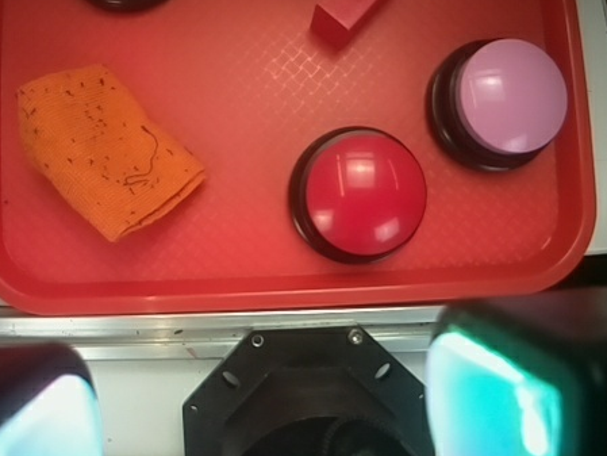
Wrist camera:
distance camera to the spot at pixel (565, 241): 11.5 in
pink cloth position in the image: pink cloth not found
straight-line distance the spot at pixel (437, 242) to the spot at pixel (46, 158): 9.3 in
